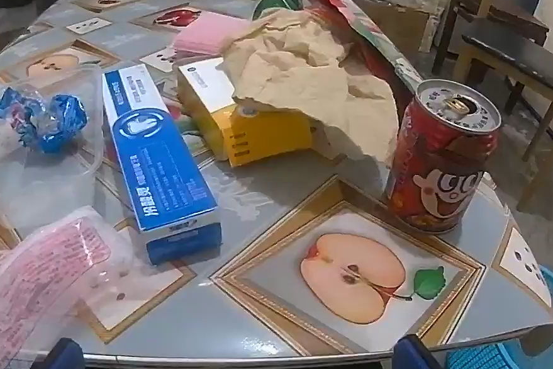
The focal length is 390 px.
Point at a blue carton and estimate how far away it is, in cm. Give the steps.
Location: (158, 165)
Opposite edges: (122, 174), (189, 150)
Size in the image = sqrt((189 - 122)**2 + (174 - 150)**2) = 71 px
True size ~ 4.6 cm
Depth = focal length * true size / size in the image = 390 * 4.6 / 71 = 25.3 cm
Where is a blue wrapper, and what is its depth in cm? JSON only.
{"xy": [43, 118], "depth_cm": 27.2}
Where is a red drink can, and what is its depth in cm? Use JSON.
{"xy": [441, 155], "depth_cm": 20.4}
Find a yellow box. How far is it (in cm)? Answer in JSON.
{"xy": [237, 118], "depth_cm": 27.8}
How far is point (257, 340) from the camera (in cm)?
20.4
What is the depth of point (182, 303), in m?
0.217
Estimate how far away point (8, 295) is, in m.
0.177
